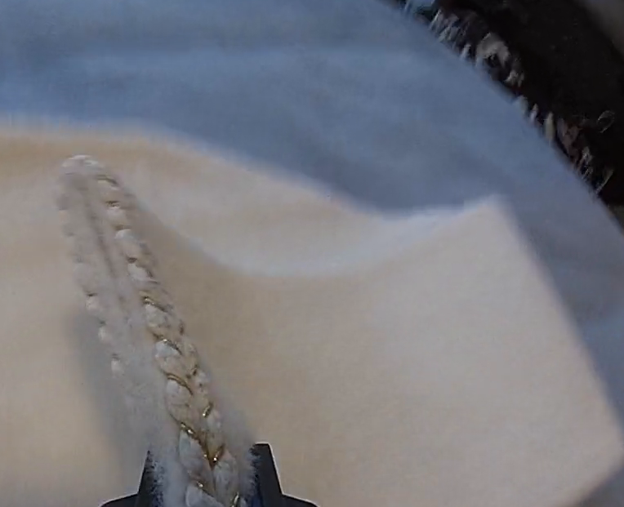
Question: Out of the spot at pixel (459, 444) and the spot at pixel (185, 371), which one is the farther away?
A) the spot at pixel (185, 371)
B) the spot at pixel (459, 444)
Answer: B

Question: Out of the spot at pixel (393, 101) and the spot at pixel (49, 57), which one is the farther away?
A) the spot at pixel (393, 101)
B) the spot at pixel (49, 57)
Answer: A

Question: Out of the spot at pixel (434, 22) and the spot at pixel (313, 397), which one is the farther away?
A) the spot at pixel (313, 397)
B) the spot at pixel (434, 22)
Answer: B

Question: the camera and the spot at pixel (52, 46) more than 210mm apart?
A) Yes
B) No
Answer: A

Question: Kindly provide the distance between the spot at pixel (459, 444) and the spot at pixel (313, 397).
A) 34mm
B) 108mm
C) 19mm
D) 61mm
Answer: D

